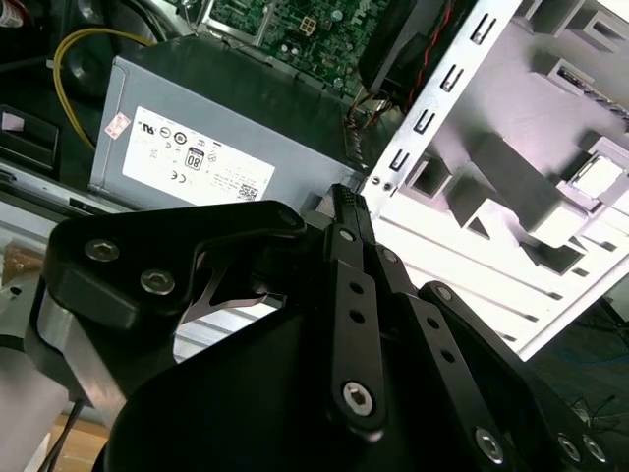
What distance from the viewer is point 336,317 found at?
80mm

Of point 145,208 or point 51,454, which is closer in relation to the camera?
point 145,208

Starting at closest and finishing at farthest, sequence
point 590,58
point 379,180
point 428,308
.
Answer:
1. point 428,308
2. point 379,180
3. point 590,58

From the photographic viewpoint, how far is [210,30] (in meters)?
0.307

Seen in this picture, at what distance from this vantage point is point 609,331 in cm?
161.8

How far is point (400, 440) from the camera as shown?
0.222ft

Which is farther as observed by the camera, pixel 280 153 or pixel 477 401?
pixel 280 153

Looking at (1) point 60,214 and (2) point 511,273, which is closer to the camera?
(1) point 60,214

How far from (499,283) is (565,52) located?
0.818 ft

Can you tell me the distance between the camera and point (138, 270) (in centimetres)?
7.6

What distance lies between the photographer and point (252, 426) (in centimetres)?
6.0

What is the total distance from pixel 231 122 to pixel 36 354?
0.484ft

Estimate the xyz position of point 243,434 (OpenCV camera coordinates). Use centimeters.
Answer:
(-1.1, 3.0, 5.8)

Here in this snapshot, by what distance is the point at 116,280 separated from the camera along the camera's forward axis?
0.071 meters

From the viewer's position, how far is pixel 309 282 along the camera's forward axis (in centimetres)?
11.1

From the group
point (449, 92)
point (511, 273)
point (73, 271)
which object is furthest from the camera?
point (511, 273)

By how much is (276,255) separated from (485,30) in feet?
0.435

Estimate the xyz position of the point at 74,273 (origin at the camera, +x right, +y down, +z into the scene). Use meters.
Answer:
(-0.043, 0.007, 0.069)

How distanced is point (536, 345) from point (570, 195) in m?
0.233

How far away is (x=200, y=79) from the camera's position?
0.216 metres

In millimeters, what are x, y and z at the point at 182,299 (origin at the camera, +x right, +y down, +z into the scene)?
(-25, 13, 74)

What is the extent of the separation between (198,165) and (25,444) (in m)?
0.372
